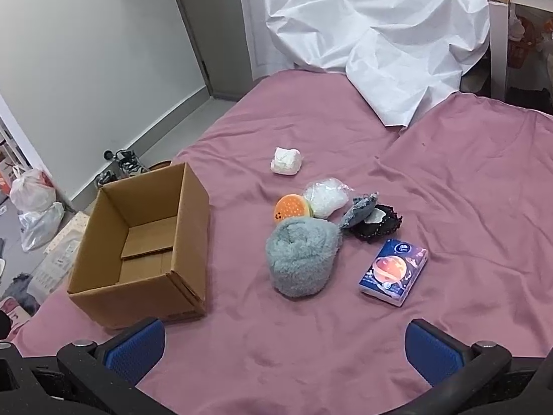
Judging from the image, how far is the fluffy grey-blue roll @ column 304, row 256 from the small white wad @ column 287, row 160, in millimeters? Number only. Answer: 223
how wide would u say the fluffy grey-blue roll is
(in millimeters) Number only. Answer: 78
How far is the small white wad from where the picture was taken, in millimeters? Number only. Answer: 571
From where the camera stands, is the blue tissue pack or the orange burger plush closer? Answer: blue tissue pack
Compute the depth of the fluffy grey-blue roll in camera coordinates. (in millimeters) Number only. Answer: 393
